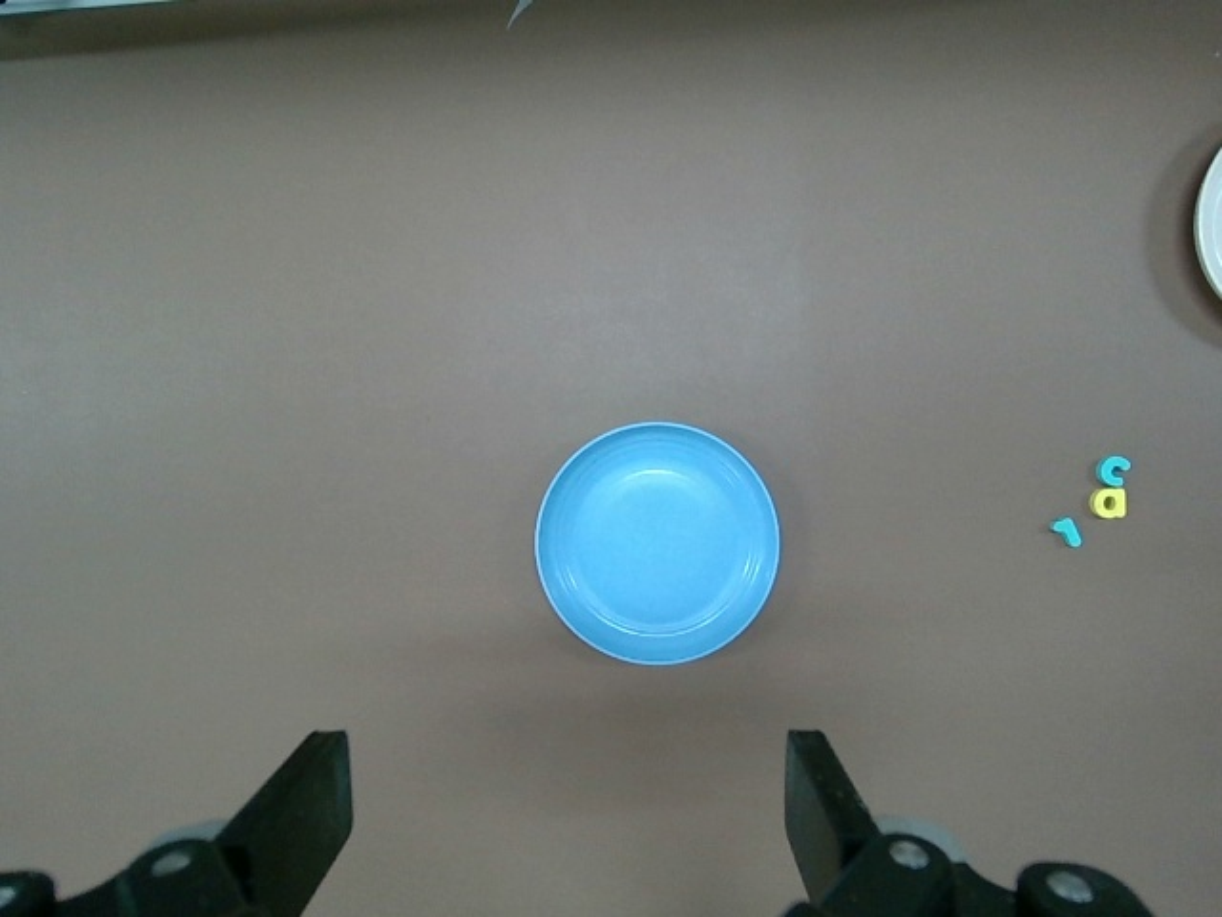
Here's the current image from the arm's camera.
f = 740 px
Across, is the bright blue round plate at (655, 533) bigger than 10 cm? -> Yes.
